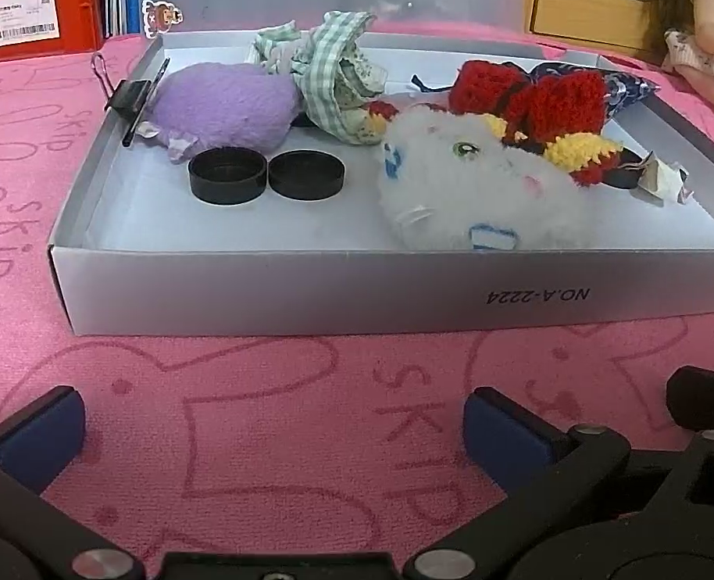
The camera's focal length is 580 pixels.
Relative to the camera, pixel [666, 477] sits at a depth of 7.8 centimetres.
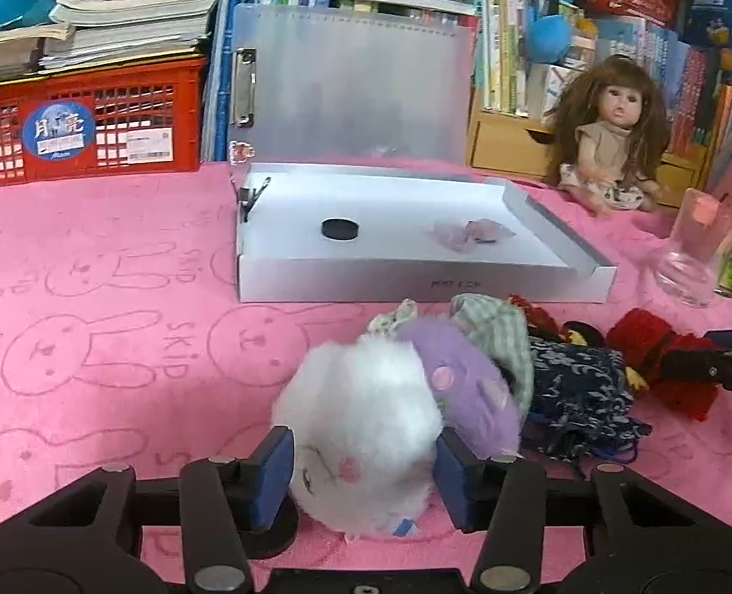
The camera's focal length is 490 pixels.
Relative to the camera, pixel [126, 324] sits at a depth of 28.3 centimetres.
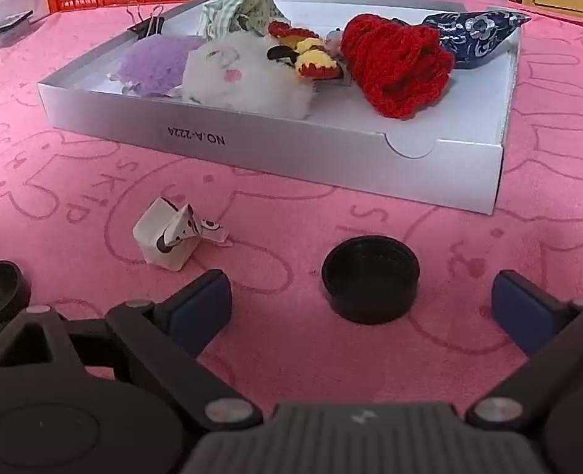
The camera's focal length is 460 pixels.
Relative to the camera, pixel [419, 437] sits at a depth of 5.4 centimetres.
